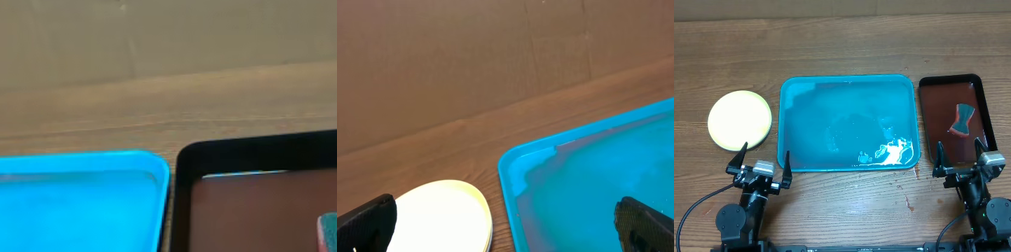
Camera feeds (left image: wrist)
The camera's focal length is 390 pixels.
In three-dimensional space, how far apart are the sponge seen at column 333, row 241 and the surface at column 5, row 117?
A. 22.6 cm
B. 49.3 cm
B
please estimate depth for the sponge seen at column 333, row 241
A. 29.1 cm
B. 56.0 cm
A
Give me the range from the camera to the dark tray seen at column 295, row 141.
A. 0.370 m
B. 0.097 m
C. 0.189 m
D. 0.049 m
A
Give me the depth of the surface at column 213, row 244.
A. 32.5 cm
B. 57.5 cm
A
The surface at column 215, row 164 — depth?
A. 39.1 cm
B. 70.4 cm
A
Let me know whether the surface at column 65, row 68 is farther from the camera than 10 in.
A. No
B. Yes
B
